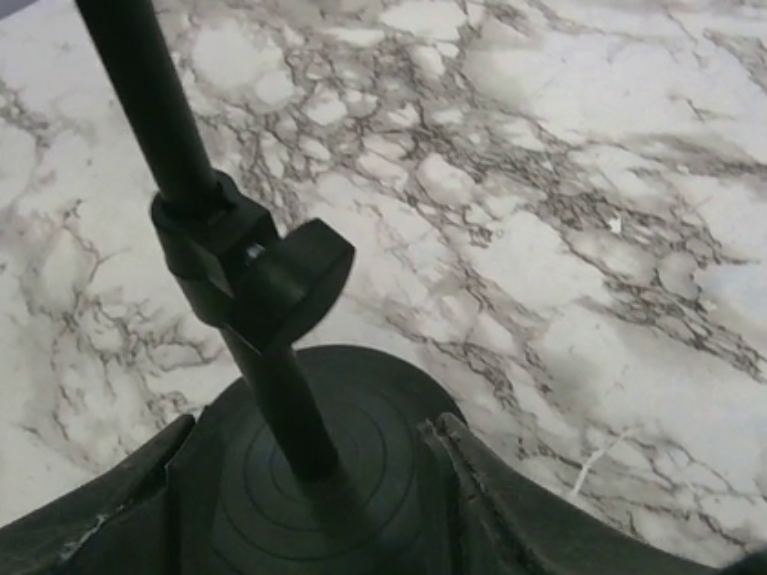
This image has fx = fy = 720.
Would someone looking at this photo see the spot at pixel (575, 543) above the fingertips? No.
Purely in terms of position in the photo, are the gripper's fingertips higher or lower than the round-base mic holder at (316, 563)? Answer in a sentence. The gripper's fingertips are higher in the photo.
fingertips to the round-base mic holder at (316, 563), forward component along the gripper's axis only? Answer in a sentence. In the gripper's forward direction, the gap from the tips to the round-base mic holder at (316, 563) measures 0.6 inches.
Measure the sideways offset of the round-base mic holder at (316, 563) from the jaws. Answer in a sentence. For the fingers to line up with the round-base mic holder at (316, 563), the hand should shift 0.2 inches left.
